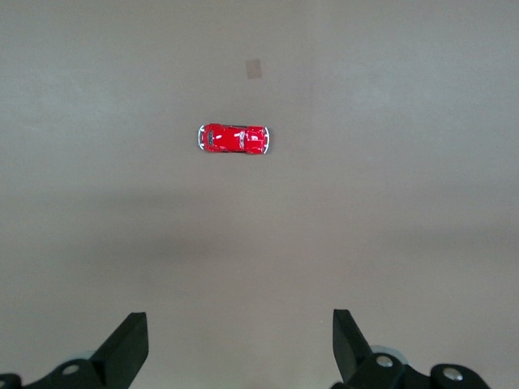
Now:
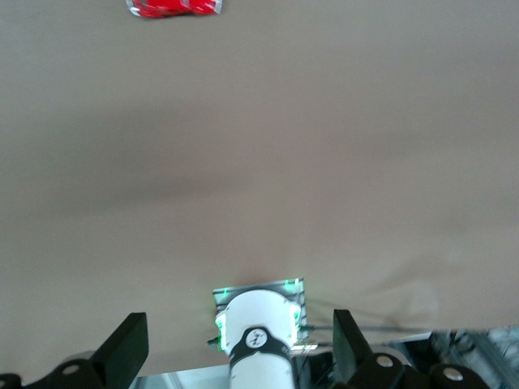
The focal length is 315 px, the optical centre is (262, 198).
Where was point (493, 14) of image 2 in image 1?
[487, 180]
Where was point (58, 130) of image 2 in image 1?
[114, 226]
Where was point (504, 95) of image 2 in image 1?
[506, 244]
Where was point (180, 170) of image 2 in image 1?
[209, 274]
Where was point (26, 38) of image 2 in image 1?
[114, 155]
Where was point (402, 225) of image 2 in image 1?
[415, 357]
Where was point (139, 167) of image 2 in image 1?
[173, 266]
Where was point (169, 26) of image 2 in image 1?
[225, 159]
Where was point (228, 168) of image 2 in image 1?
[252, 277]
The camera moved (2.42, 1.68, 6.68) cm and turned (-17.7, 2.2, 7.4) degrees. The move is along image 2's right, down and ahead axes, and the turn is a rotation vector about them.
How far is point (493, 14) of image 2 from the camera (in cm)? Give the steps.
Match in image 1: (487, 180)
Lens distortion: small
Corrected for the turn = (487, 180) rotated by (17.7, -2.2, -7.4) degrees = (476, 49)
Parallax in y = 49 - 14 = 35 px
Pixels from centre = 49 - 198 = -149 px
Depth = (focal length * move down - pixels from centre * move ahead) / parallax = (315 * 1.68 - (-149) * 6.68) / 35 = (529.2 - (-995.32)) / 35 = 1524.52 / 35 = 43.6 cm
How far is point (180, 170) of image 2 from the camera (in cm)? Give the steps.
Match in image 1: (209, 274)
Lens distortion: small
Corrected for the turn = (209, 274) rotated by (17.7, -2.2, -7.4) degrees = (202, 182)
Parallax in x = 202 - 180 = 22 px
Pixels from centre = 202 - 262 = -60 px
Depth = (focal length * move right - pixels from centre * move ahead) / parallax = (315 * 2.42 - (-60) * 6.68) / 22 = (762.3 - (-400.8)) / 22 = 1163.1 / 22 = 52.9 cm
